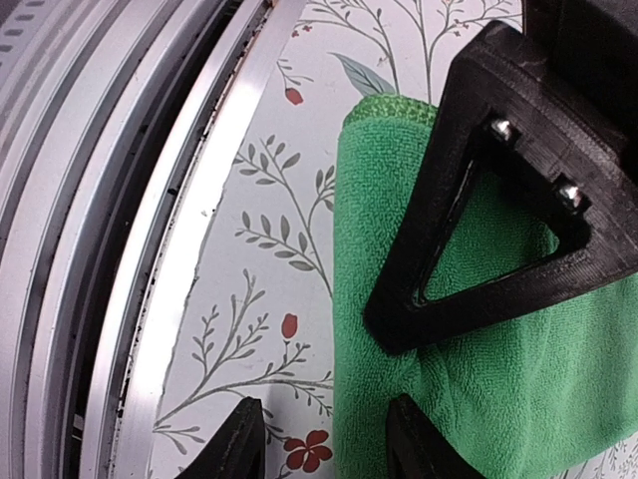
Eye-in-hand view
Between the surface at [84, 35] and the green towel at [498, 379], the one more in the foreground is the green towel at [498, 379].
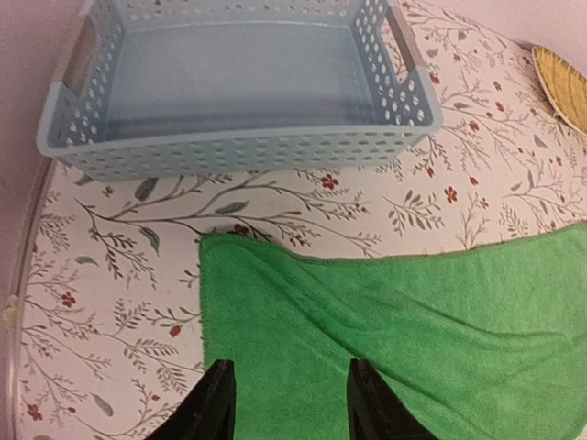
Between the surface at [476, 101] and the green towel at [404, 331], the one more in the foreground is the green towel at [404, 331].
